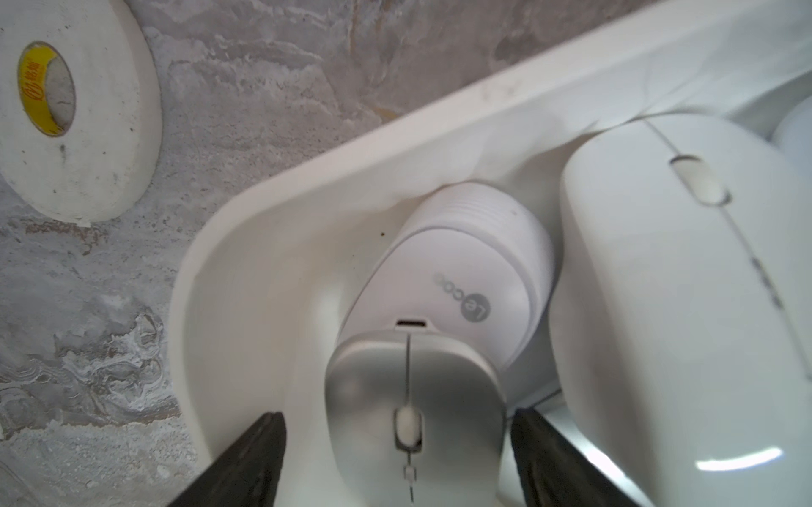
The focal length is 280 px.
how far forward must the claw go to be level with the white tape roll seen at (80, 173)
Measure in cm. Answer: 8.7 cm
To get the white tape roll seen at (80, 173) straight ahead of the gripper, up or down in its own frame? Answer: up
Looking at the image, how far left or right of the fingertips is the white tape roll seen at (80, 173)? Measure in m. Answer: 0.164 m left
